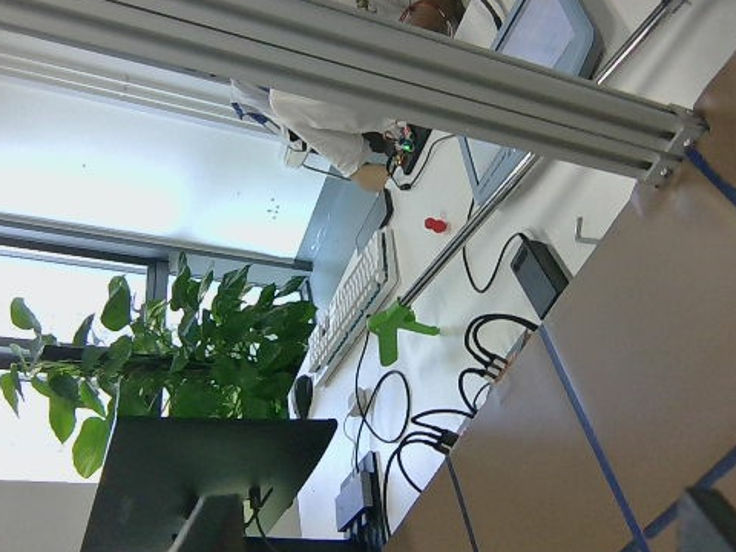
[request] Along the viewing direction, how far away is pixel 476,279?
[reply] 40.2 inches.
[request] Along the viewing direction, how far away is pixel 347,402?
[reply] 56.6 inches.
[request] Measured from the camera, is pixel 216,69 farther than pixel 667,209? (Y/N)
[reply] N.
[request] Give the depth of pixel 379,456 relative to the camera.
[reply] 49.1 inches.
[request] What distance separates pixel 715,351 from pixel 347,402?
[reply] 38.5 inches.
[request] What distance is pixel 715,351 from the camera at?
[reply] 20.8 inches.
